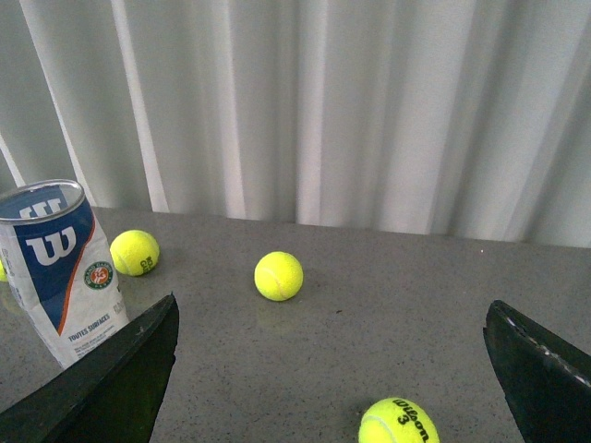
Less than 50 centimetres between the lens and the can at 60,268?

Yes

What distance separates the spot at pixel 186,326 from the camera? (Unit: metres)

0.480

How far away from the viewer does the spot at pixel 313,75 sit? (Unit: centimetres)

57.1

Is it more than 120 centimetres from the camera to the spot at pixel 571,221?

No

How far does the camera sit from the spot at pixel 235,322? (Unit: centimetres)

48.9

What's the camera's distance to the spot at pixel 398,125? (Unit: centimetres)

61.2

